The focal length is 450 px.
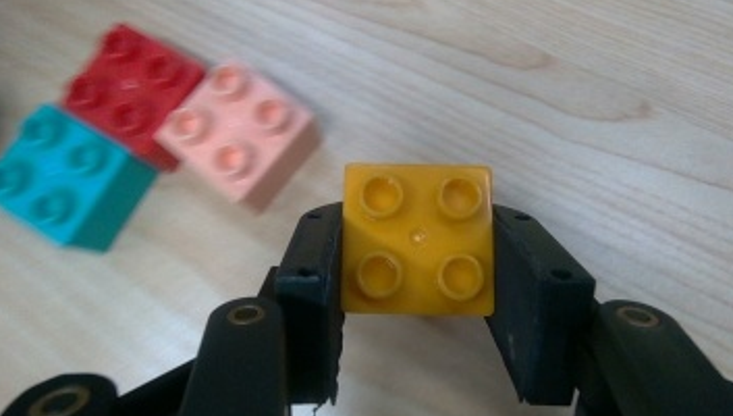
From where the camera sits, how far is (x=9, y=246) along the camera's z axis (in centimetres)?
14.2

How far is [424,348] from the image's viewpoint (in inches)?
5.02

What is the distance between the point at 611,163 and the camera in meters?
0.14

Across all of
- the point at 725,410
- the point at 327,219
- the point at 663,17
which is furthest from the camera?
the point at 663,17

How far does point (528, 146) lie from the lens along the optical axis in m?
0.14

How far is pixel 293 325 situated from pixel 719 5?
0.17m

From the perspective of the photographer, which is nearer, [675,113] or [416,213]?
[416,213]

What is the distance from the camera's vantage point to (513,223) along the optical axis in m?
0.09

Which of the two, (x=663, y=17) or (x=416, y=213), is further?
(x=663, y=17)

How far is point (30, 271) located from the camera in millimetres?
140

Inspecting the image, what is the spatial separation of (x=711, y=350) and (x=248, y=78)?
5.89 inches

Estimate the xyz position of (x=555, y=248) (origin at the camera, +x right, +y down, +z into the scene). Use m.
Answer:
(0.034, 0.007, 0.082)

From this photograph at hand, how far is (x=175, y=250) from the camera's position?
0.14m

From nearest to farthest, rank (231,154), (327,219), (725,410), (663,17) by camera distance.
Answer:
(725,410) < (327,219) < (231,154) < (663,17)

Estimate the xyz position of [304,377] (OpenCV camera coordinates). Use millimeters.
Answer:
(-11, 29, 76)

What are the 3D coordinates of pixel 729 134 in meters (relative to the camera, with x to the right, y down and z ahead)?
(0.110, -0.022, 0.136)

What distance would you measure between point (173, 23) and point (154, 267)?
83 mm

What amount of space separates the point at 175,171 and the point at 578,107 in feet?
0.42

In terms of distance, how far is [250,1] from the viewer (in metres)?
0.16

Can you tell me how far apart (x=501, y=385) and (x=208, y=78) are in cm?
11.8

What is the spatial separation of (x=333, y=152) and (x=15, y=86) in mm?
113

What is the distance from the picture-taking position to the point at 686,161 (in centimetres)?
13.5

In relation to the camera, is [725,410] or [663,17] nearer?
[725,410]
